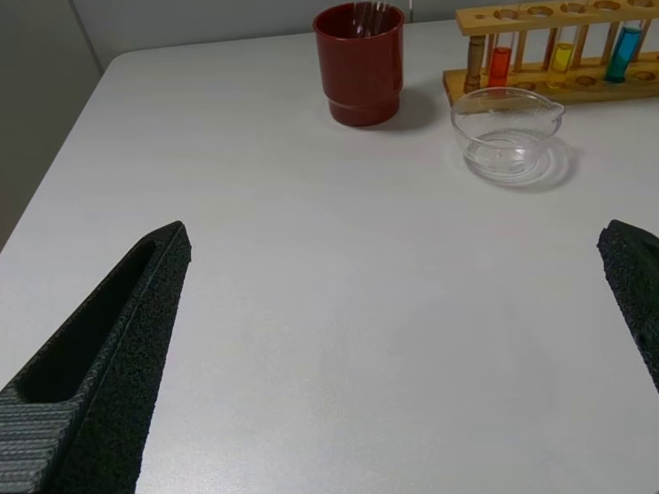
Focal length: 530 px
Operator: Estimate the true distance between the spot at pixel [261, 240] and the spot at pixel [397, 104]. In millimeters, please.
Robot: 198
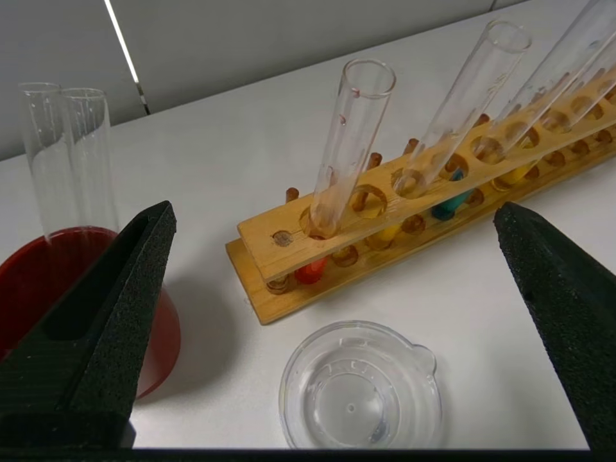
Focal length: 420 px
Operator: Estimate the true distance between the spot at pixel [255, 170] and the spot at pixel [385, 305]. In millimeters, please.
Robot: 154
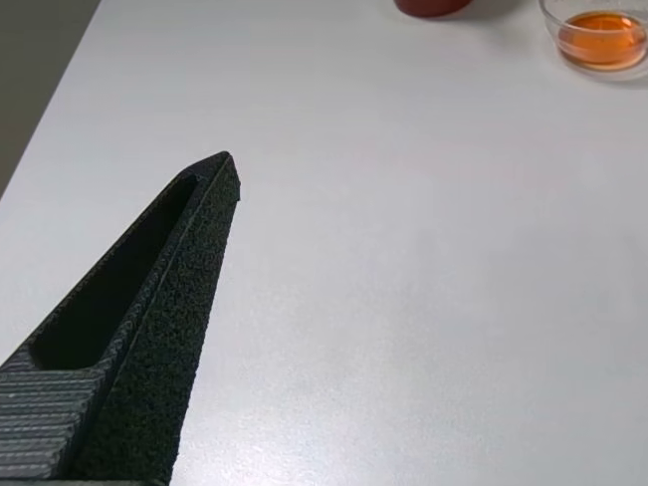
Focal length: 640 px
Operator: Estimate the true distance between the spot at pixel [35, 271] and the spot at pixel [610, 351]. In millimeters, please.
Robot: 329
